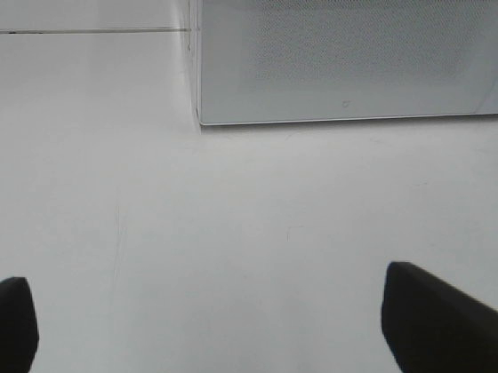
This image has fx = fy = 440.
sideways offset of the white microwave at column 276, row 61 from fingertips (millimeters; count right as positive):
+75
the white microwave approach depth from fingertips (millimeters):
392
